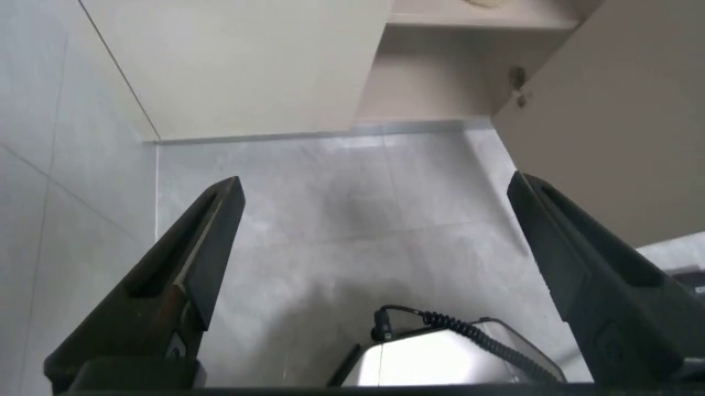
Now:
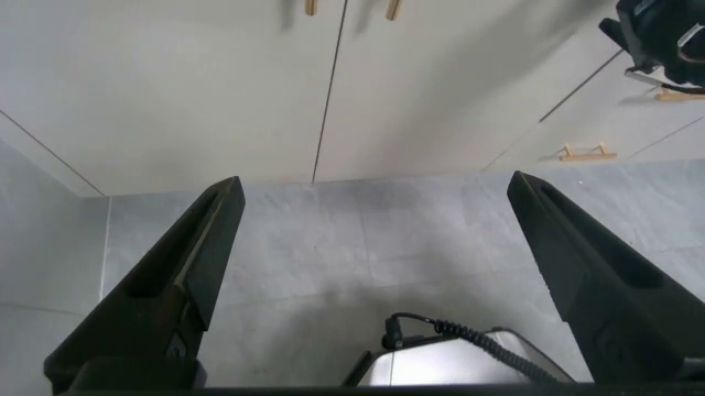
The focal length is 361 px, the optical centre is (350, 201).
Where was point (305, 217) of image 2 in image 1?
[338, 167]
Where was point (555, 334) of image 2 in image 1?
hidden
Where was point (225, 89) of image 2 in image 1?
[301, 18]
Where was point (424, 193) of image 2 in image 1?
[444, 147]
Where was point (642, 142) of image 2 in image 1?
hidden
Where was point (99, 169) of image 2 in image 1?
[167, 106]
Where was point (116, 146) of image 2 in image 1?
[190, 79]
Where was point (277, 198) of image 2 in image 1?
[310, 150]
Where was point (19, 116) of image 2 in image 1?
[119, 40]
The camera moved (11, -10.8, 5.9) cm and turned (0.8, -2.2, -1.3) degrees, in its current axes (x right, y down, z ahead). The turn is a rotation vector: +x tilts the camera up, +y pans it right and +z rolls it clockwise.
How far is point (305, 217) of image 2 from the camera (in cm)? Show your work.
Same point in image 1: (338, 167)
Lens distortion: small
Without the rotation = (338, 167) rotated by (-0.8, 2.2, 1.3) degrees = (353, 172)
Shift in x = 353 − 305 = 48 px
Pixels from centre = 353 − 350 = 3 px
Depth = (focal length × move right − pixels from centre × move ahead) ÷ shift = (361 × 11 − 3 × 5.9) ÷ 48 = (3971 − 17.7) ÷ 48 = 3953.3 ÷ 48 = 82.4 cm
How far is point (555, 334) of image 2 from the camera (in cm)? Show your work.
Same point in image 1: hidden, so can't triangulate
Depth ≈ 84.3 cm
